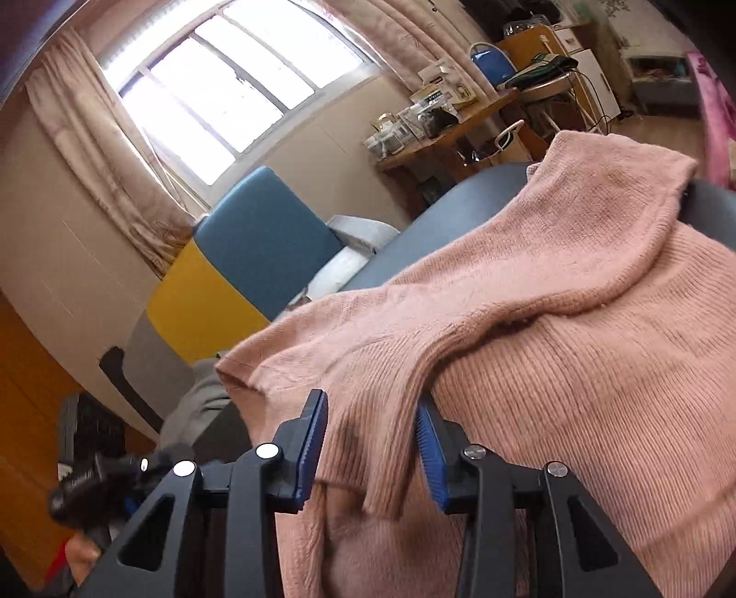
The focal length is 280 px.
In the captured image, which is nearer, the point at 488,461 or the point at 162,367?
the point at 488,461

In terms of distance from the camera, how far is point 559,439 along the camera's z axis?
8.4 centimetres

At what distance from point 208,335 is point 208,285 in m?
0.185

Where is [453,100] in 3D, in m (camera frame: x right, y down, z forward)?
(0.339, -0.876, 0.826)

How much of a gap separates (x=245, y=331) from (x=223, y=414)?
489 millimetres

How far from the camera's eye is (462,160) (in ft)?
2.508

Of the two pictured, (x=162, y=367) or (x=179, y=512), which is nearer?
(x=179, y=512)

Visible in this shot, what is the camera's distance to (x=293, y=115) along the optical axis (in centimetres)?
99.8

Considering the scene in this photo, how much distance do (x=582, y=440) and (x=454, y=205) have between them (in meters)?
0.409

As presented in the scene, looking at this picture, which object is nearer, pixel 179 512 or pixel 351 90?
pixel 179 512

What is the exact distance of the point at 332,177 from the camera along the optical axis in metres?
1.119

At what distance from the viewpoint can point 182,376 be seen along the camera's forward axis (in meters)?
0.964

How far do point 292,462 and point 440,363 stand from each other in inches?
2.89

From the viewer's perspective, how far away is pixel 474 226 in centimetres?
33.6

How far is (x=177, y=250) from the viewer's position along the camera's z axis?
93.4cm

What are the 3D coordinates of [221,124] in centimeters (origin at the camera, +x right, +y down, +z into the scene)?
(-67.0, -91.2, 94.3)

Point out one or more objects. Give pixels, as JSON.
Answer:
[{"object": "pink ribbed sweater", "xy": [552, 322]}]

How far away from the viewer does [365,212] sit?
3.972 feet
